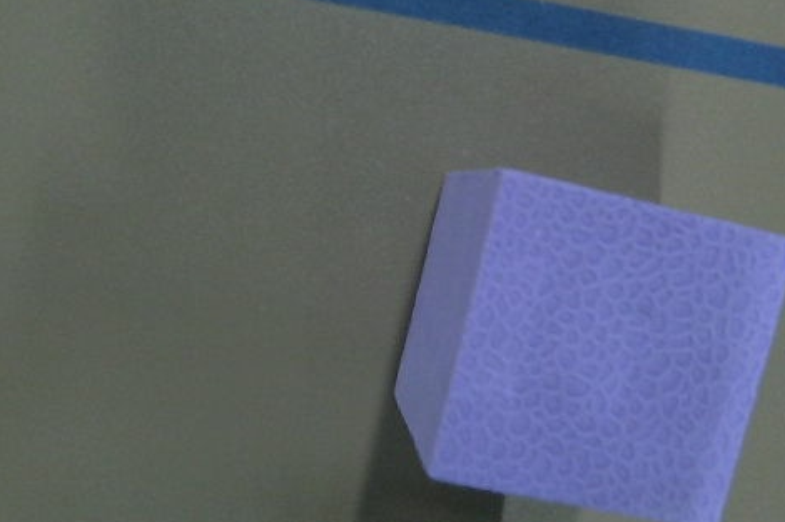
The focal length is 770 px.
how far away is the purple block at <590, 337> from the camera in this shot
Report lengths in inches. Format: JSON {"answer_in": 5.8}
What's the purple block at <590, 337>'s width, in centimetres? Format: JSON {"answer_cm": 7.7}
